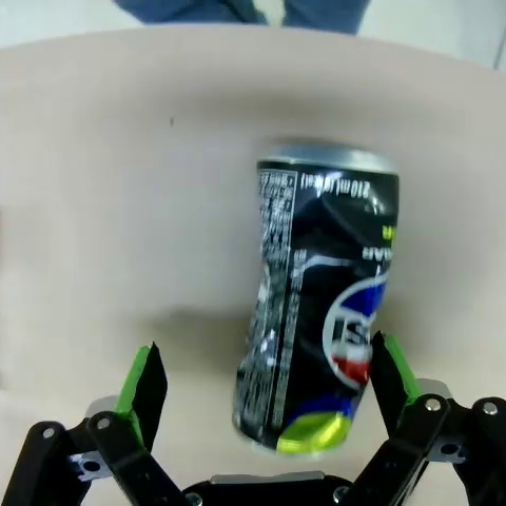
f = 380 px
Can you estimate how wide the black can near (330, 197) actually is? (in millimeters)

41mm

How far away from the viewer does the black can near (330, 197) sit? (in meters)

0.114m

